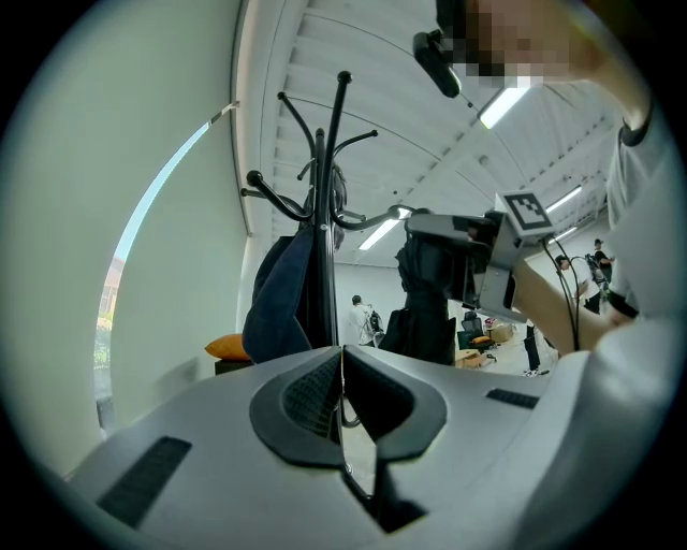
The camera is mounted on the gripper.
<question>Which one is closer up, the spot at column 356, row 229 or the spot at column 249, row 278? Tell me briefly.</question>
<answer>The spot at column 356, row 229 is closer.</answer>
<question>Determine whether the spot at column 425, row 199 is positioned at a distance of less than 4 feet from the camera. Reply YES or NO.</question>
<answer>NO.</answer>
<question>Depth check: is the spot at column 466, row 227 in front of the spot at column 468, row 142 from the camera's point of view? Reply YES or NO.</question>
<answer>YES.</answer>
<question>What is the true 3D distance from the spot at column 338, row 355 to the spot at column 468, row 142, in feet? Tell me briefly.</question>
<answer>The distance is about 7.5 feet.</answer>
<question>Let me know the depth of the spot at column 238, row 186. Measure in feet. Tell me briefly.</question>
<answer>Depth: 4.5 feet.</answer>
